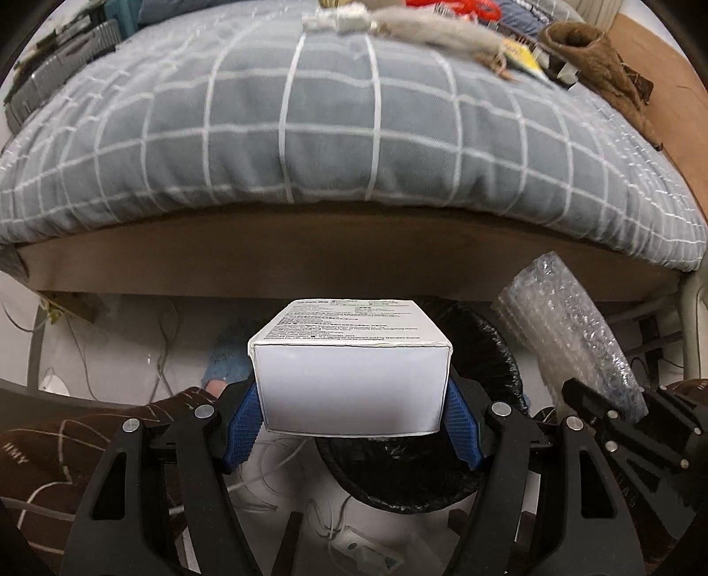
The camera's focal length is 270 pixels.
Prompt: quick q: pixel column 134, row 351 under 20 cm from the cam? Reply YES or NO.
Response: NO

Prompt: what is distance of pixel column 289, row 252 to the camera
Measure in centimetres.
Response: Somewhere near 23.6 cm.

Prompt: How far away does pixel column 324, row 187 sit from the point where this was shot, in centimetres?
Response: It's roughly 14.1 cm from the lens.

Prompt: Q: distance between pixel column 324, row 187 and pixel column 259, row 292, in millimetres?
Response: 210 mm or so.

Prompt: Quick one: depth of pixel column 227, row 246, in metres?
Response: Roughly 0.222 m from the viewpoint.

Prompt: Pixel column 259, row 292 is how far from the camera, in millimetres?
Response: I'd say 318 mm.

